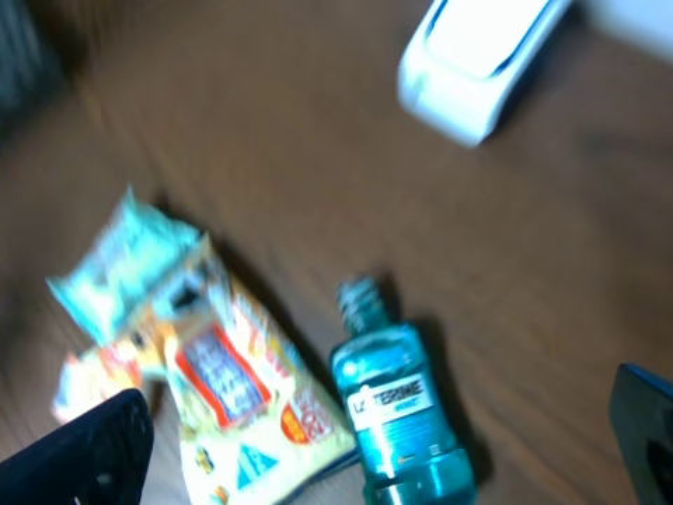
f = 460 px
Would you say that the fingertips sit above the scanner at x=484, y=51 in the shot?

no

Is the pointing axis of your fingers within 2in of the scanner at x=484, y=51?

no

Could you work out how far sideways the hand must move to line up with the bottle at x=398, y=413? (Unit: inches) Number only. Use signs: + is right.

0.9

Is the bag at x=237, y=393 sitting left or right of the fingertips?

left

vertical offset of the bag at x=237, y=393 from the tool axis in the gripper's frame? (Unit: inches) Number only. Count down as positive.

6.9

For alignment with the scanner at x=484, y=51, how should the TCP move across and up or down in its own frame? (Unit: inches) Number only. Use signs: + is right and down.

[3.4, -2.6]

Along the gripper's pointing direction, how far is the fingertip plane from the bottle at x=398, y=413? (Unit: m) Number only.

0.177

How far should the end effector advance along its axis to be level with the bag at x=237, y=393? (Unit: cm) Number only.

20.0

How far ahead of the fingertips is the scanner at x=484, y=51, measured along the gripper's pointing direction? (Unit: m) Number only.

0.299

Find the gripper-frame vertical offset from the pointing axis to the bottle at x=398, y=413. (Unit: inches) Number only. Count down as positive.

6.7

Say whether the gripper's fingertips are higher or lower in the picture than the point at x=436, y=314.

lower

